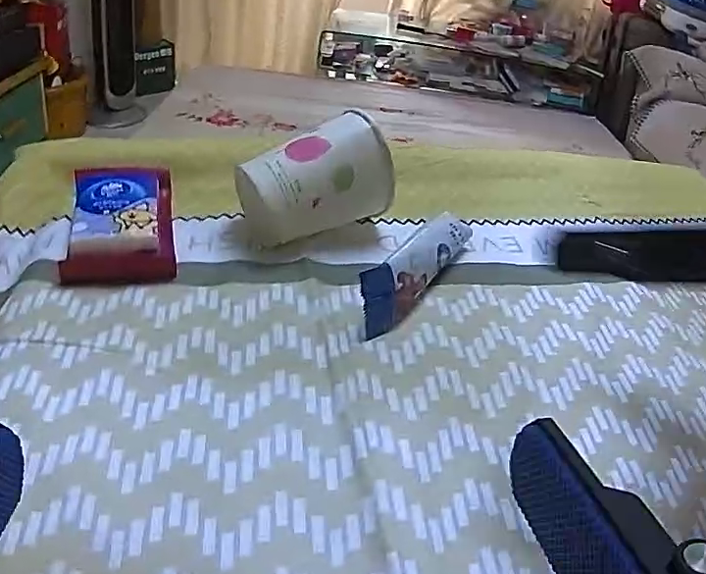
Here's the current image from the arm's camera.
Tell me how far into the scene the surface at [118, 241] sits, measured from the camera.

318 millimetres

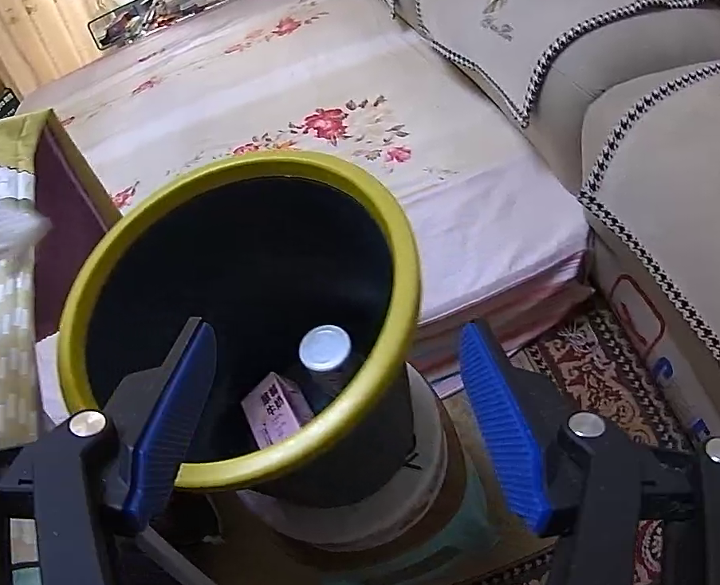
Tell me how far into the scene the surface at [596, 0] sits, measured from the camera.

696 millimetres

